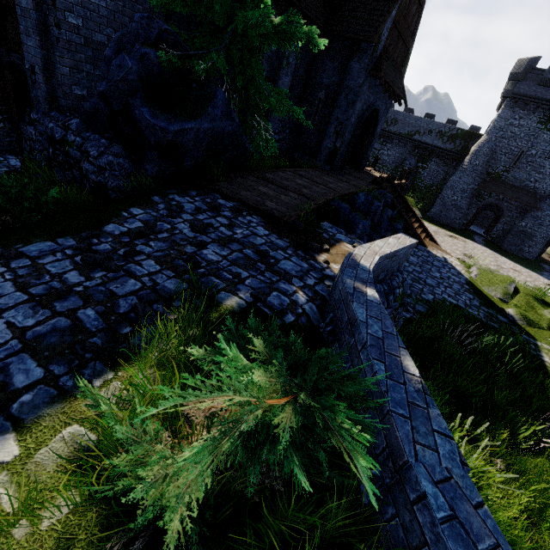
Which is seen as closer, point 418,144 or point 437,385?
point 437,385

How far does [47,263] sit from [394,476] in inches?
183

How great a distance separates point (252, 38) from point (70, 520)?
9.88 m

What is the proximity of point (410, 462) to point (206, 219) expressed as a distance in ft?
17.1

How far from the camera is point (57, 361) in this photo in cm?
247

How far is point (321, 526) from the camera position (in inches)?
74.7

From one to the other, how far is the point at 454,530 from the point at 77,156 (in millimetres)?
8971

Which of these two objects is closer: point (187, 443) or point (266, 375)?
point (266, 375)

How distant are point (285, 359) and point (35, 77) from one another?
10.2 meters

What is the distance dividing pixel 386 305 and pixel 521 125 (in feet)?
121

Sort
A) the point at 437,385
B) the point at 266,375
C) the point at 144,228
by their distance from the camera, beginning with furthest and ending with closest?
1. the point at 437,385
2. the point at 144,228
3. the point at 266,375

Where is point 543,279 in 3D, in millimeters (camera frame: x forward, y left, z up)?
(24547, -23972, -422)

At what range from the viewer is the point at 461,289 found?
38.9ft

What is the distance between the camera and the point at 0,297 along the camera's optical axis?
3.03 meters

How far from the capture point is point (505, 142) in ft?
98.4

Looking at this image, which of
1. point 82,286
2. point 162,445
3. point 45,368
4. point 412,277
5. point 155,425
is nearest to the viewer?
point 162,445

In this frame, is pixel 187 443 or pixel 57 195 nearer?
pixel 187 443

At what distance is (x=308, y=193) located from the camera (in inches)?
391

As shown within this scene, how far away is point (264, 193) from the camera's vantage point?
8.38 metres

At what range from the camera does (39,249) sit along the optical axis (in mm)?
4070

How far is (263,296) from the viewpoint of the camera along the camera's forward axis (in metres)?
3.92

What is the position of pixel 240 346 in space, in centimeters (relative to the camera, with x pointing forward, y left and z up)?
(213, 27, -56)

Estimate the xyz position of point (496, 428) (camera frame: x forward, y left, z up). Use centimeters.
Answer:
(557, -448, -311)
